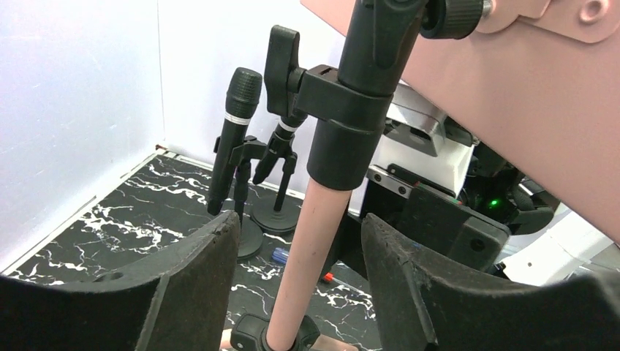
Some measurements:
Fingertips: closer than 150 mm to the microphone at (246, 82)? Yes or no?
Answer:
No
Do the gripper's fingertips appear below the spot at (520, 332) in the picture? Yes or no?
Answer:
No
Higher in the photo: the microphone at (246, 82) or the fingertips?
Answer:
The microphone at (246, 82)
